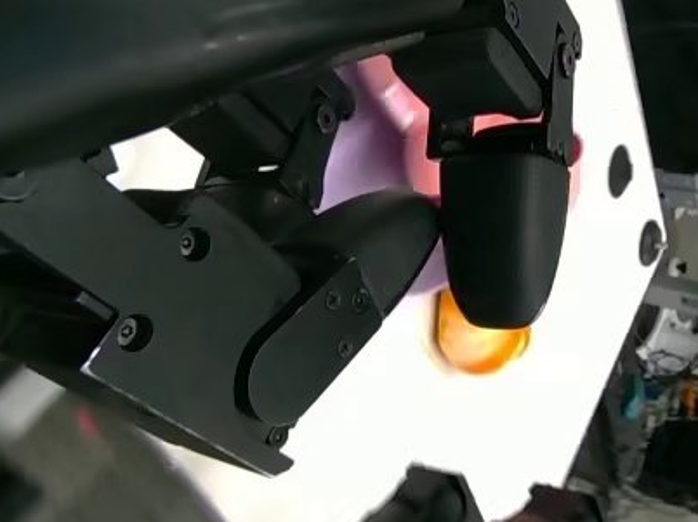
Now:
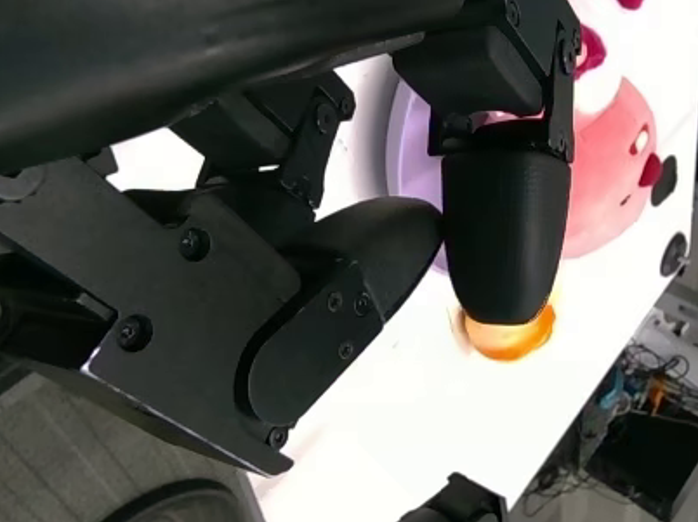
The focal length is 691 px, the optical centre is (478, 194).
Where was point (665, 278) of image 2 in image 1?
[648, 267]
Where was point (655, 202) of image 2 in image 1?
[615, 193]
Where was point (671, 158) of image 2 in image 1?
[620, 148]
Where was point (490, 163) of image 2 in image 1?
moved
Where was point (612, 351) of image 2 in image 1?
[610, 350]
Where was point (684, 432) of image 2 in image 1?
out of view
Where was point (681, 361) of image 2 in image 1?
out of view
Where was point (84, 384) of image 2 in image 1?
on the gripper
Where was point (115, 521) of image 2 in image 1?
out of view
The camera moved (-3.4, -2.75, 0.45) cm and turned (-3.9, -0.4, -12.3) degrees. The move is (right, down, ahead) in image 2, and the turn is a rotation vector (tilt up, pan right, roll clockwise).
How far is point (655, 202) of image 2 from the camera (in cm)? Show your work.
Same point in image 1: (615, 193)
Lens distortion: small
With the camera's turn undone = (615, 193) rotated by (3.9, 0.4, 12.3) degrees = (622, 176)
Disparity in x = 622 - 655 = -33 px
Pixels from centre = 622 - 478 = 144 px
Depth = (focal length · move right - pixels from centre · move ahead) / disparity = (691 · (-3.4) - 144 · 0.45) / (-33) = (-2349.4 - 64.8) / (-33) = -2414.2 / (-33) = 73.2 cm
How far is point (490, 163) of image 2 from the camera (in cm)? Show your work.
Same point in image 1: it moved, so can't triangulate
Estimated depth ≈ 13.1 cm
